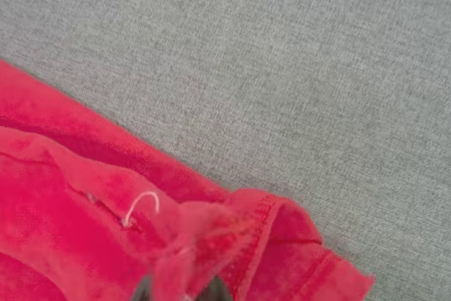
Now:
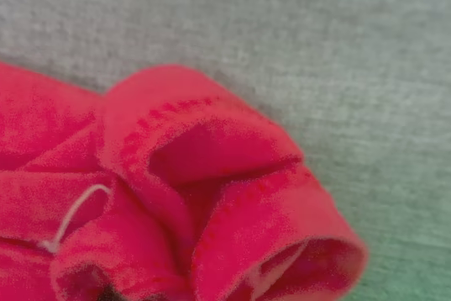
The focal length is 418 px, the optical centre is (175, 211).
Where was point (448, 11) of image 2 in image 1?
[400, 191]
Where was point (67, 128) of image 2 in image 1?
[210, 197]
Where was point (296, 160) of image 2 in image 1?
[322, 239]
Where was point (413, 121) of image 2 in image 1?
[378, 238]
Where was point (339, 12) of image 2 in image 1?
[350, 179]
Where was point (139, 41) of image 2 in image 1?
[252, 166]
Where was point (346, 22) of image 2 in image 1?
[353, 184]
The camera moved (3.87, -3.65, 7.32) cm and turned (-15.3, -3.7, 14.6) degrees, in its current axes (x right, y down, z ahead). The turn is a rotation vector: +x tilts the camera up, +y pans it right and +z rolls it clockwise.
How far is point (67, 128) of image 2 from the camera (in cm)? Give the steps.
Same point in image 1: (210, 197)
Lens distortion: small
Corrected for the turn = (210, 197) rotated by (15.3, 3.7, -14.6) degrees = (220, 69)
Parallax in x = 220 − 67 = 153 px
Pixels from centre = 220 − 175 = 45 px
Depth = (focal length × move right − pixels from centre × move ahead) ÷ parallax = (418 × 3.87 − 45 × 7.32) ÷ 153 = (1617.66 − 329.4) ÷ 153 = 1288.26 ÷ 153 = 8.4 cm
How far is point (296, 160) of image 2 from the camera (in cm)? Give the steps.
Same point in image 1: (322, 239)
Lens distortion: small
Corrected for the turn = (322, 239) rotated by (15.3, 3.7, -14.6) degrees = (346, 82)
Parallax in y = 82 − 160 = -78 px
Pixels from centre = 82 − 211 = -129 px
Depth = (focal length × move down − pixels from centre × move ahead) ÷ parallax = (418 × (-3.65) − (-129) × 7.32) ÷ (-78) = (-1525.7 − (-944.28)) ÷ (-78) = -581.42 ÷ (-78) = 7.5 cm
